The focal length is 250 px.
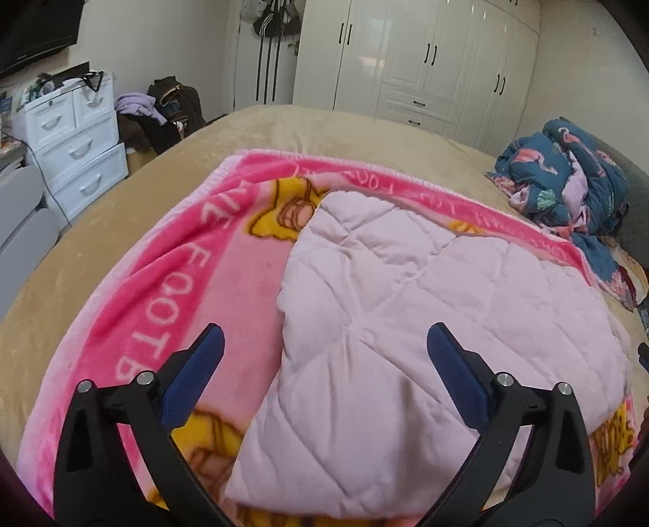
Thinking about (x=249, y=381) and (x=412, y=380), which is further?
(x=249, y=381)

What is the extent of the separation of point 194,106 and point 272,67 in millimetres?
1398

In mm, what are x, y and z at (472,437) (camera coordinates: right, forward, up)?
(85, 96, -103)

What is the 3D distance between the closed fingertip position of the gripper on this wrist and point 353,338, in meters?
0.03

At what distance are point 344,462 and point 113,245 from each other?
0.41m

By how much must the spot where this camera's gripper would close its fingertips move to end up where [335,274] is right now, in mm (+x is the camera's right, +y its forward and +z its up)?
(8, 55, 23)

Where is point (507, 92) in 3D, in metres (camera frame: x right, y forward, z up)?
(1.903, 1.626, 1.728)

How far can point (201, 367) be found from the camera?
0.280 ft

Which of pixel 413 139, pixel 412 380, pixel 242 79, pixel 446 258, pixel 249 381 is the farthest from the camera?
pixel 242 79

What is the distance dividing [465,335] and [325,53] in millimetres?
2471

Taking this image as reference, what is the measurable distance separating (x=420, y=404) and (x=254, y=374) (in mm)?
151

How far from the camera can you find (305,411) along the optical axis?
103mm

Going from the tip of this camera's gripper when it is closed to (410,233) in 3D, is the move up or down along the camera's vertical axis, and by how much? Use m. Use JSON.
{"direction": "up", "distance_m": 0.060}

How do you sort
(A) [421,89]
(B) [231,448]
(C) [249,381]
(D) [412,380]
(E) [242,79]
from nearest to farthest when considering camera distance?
(D) [412,380]
(B) [231,448]
(C) [249,381]
(A) [421,89]
(E) [242,79]

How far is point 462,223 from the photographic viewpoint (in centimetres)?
47.2

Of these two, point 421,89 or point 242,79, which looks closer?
point 421,89

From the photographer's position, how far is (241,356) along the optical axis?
0.22 m

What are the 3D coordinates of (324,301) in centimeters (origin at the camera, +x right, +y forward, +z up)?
(0.0, 15.5, -2.7)

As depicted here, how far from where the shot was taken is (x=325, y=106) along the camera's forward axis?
2.08 metres

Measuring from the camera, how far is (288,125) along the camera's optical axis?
0.88 meters

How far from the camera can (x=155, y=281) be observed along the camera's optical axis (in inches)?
9.69

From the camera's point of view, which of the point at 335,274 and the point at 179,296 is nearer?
the point at 335,274

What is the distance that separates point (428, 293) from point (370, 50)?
243.0 centimetres

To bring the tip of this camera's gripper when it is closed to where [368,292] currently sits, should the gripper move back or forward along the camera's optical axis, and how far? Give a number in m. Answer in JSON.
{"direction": "forward", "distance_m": 0.051}

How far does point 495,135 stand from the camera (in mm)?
1992

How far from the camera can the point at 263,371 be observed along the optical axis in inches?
8.23

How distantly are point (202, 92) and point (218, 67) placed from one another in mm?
457
